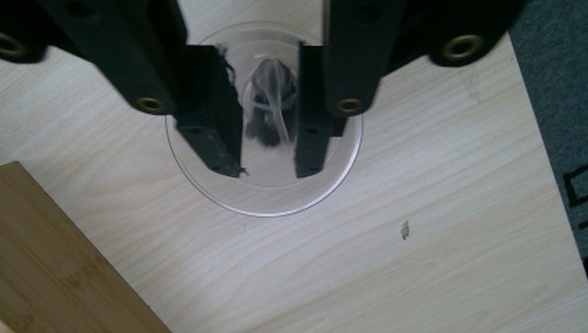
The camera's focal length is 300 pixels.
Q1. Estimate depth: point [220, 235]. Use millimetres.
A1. 227

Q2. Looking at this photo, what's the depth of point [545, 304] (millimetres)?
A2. 252

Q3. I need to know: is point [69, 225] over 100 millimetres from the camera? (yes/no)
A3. Yes.

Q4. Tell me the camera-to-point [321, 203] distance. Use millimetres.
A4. 221

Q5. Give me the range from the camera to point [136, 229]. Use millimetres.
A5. 225

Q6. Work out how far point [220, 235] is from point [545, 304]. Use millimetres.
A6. 277

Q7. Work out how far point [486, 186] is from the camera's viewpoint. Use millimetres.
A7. 219

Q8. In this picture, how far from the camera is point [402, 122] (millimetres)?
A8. 204

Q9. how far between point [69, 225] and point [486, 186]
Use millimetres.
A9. 306

